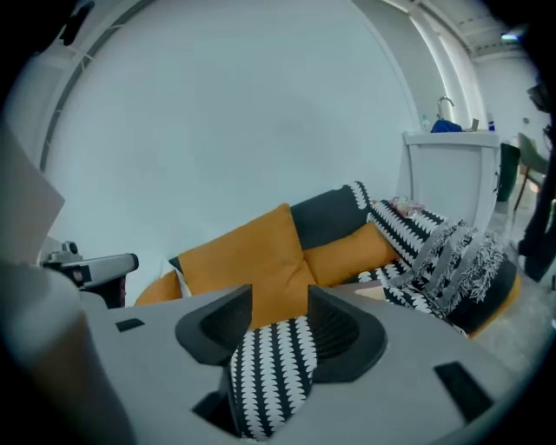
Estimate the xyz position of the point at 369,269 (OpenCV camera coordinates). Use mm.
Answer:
(312, 161, 389)

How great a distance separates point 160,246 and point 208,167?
0.513 meters

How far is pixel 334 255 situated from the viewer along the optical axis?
429 mm

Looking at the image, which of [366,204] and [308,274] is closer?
[308,274]

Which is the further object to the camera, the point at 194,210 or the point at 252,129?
the point at 194,210

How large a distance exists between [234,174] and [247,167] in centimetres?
6.0

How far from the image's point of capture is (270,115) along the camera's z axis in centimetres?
42.9

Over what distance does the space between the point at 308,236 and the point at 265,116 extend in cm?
50.8

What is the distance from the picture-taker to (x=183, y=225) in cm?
54.5

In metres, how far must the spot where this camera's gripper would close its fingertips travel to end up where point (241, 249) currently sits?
0.347

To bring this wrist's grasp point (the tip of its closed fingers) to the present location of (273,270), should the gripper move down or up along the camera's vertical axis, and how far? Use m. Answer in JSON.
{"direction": "down", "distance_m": 0.089}

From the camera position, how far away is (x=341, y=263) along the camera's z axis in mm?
409

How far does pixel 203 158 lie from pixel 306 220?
489 mm

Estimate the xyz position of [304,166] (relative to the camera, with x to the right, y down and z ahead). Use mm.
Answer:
(103, -236, 511)

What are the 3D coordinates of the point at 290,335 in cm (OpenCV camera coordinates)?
(3.3, 33.6, 32.5)

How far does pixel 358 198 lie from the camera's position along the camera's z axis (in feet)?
1.635

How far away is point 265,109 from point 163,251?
85.0 cm

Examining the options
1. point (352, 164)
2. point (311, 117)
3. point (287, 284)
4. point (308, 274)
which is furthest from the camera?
point (352, 164)

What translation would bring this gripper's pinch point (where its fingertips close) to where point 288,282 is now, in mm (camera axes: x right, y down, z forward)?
(34, 118, 252)

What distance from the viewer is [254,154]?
478 mm

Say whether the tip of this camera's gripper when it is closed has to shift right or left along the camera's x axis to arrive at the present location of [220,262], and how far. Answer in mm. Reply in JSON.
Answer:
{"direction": "left", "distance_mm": 204}

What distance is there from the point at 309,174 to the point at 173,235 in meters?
0.712

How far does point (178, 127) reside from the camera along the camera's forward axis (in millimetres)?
399

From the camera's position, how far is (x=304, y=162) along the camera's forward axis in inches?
19.87

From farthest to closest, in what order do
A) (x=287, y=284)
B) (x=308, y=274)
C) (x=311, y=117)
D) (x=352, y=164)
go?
(x=352, y=164) → (x=311, y=117) → (x=308, y=274) → (x=287, y=284)

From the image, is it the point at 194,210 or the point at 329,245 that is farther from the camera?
the point at 194,210

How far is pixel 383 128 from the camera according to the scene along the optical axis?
46.6cm
